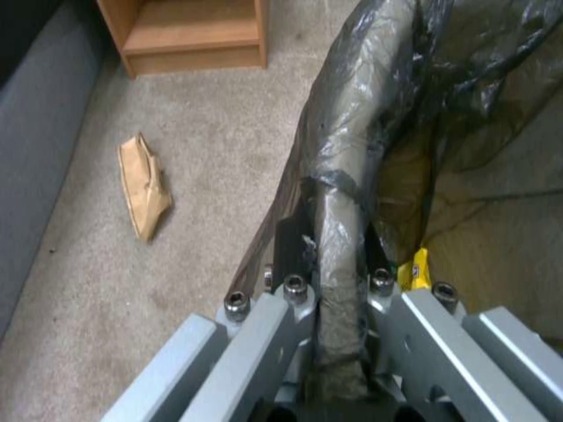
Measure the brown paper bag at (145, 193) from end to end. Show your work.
Real span ≈ 18.4 cm
Edge pixels: (128, 140), (156, 224)
Apparent span = √((156 - 128)² + (224 - 140)²) = 89 px
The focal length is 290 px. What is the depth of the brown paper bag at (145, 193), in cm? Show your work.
Distance from the camera = focal length × real span / apparent span = 290 × 18.4 / 89 = 60.0 cm
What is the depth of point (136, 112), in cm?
75.4
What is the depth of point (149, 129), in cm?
72.3
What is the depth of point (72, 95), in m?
0.70
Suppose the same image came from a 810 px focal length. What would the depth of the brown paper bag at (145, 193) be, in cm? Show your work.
Distance from the camera = focal length × real span / apparent span = 810 × 18.4 / 89 = 167.5 cm
